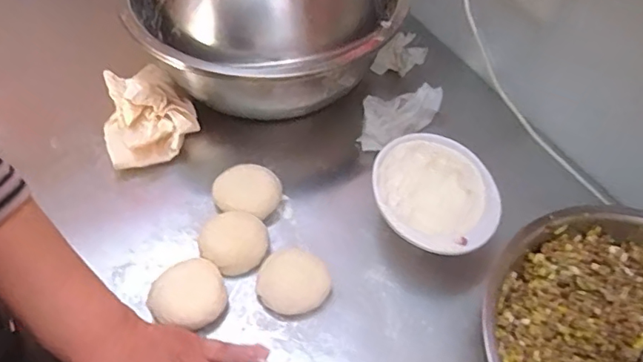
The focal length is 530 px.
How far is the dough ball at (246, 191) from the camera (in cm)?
55.2
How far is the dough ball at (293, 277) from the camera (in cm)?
49.1
